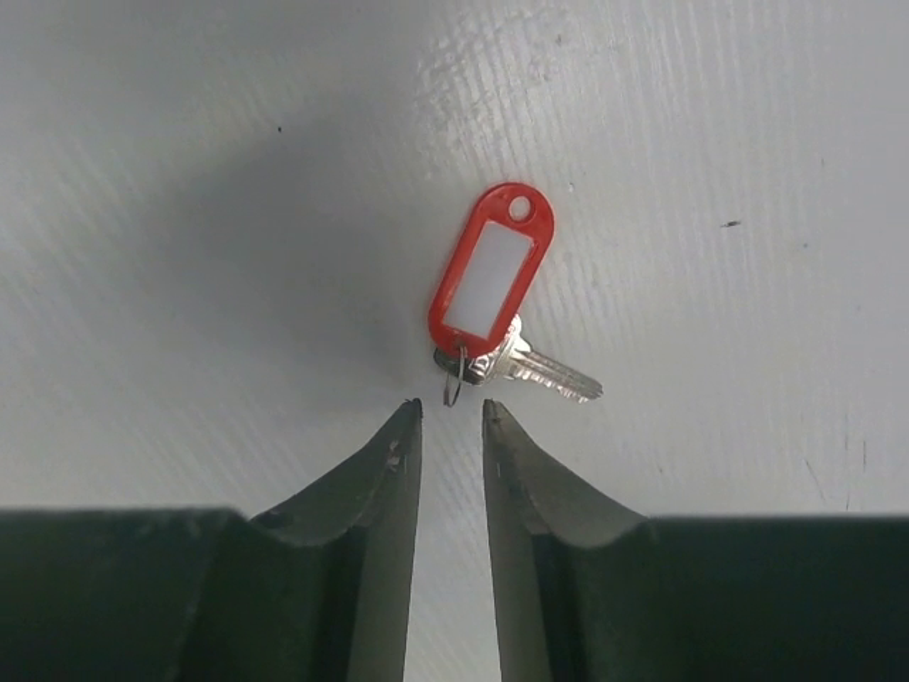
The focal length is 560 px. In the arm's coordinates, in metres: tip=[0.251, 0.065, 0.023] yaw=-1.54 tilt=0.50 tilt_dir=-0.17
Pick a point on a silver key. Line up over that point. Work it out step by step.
Silver key: pixel (513, 361)
Going straight down, the gripper lands at: (447, 393)
Offset right in the picture ≈ 0.019 m
Offset up in the picture ≈ 0.009 m
Picture right, in the arm's axes = (cos(yaw), sin(yaw)) = (cos(-1.54), sin(-1.54)) = (0.031, -1.000)
Picture up, in the arm's axes = (-sin(yaw), cos(yaw)) = (1.000, 0.031)
Move = offset right × picture right + offset up × picture up = 0.019 × (0.031, -1.000) + 0.009 × (1.000, 0.031) = (0.010, -0.019) m
Target = tip + move = (0.251, 0.065) + (0.010, -0.019) = (0.261, 0.046) m
Length of the move = √(0.010² + (-0.019)²) = 0.021 m
Lined up before moving (within 0.02 m)? 0.021 ≥ 0.02, so no
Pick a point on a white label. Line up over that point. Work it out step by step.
White label: pixel (500, 255)
Going straight down, the gripper lands at: (447, 393)
Offset right in the picture ≈ 0.014 m
Offset up in the picture ≈ 0.041 m
Picture right, in the arm's axes = (cos(yaw), sin(yaw)) = (cos(-1.54), sin(-1.54)) = (0.031, -1.000)
Picture up, in the arm's axes = (-sin(yaw), cos(yaw)) = (1.000, 0.031)
Move = offset right × picture right + offset up × picture up = 0.014 × (0.031, -1.000) + 0.041 × (1.000, 0.031) = (0.041, -0.013) m
Target = tip + move = (0.251, 0.065) + (0.041, -0.013) = (0.292, 0.052) m
Length of the move = √(0.041² + (-0.013)²) = 0.043 m
Lined up before moving (within 0.02 m)? 0.043 ≥ 0.02, so no
